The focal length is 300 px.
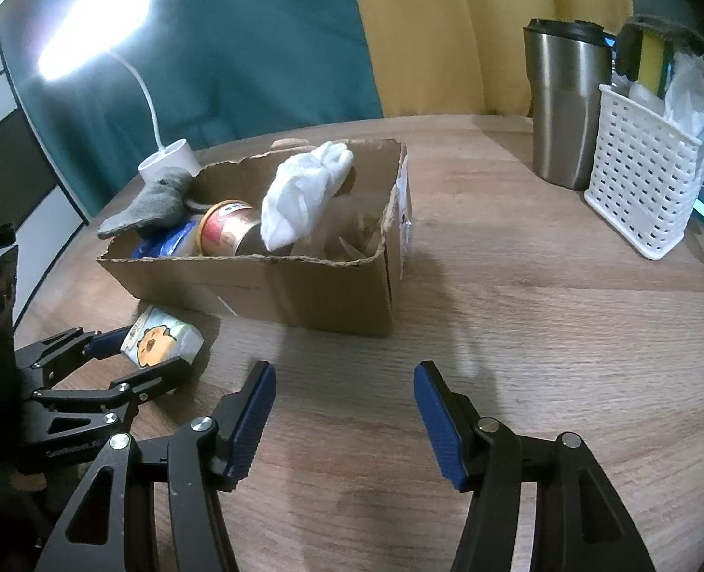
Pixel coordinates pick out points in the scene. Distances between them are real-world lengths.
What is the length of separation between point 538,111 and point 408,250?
19.3 centimetres

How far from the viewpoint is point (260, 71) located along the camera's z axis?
376 millimetres

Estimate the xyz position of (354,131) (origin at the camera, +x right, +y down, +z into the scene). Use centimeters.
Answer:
(0.5, -23.2, 40.4)

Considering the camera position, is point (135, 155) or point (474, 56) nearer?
point (474, 56)

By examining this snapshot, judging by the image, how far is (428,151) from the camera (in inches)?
12.50

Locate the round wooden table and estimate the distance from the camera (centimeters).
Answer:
(542,334), 14.9 centimeters

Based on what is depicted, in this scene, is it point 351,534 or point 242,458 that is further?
point 351,534

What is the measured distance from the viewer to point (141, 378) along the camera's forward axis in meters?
0.13

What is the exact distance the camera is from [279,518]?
0.11 meters

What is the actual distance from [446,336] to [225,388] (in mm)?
141

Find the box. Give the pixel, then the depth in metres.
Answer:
(300,285), 0.145 metres

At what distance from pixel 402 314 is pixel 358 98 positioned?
1.280ft

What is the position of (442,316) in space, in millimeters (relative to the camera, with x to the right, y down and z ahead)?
(55, 18, 174)

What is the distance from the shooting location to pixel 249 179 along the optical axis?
245 millimetres

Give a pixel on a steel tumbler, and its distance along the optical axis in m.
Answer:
(566, 102), 0.167 m

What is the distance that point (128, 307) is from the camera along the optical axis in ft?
0.81

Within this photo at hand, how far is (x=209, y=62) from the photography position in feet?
1.18

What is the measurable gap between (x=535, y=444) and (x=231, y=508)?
15.2 centimetres

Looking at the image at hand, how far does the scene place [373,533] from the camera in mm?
103

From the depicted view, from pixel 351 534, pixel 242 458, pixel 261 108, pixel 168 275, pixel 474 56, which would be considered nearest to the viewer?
pixel 242 458

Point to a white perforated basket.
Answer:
(638,184)
